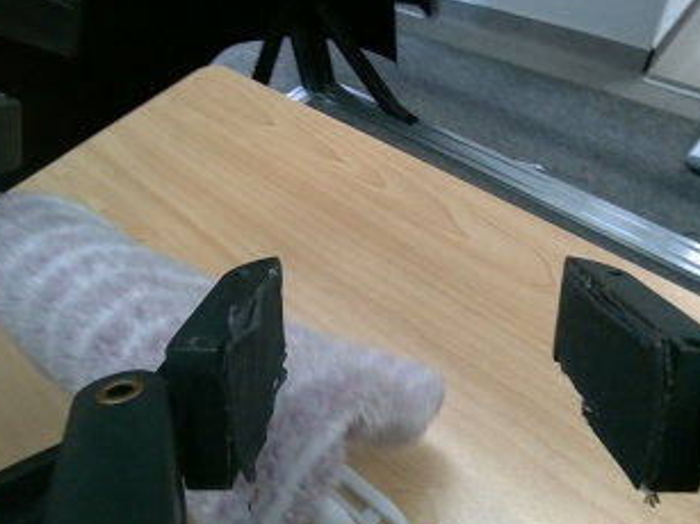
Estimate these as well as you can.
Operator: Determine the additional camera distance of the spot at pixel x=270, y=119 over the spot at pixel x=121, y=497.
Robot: 0.437 meters
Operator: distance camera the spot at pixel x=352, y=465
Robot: 0.281 meters
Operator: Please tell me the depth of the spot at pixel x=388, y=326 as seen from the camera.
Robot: 0.330 meters
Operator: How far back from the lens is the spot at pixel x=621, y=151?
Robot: 1.241 meters
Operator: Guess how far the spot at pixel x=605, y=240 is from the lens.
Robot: 1.093 meters
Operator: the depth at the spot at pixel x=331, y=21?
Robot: 1.363 meters
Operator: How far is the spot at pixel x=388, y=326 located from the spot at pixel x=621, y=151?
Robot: 1.181 meters
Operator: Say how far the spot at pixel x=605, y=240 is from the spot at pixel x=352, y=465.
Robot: 1.012 meters
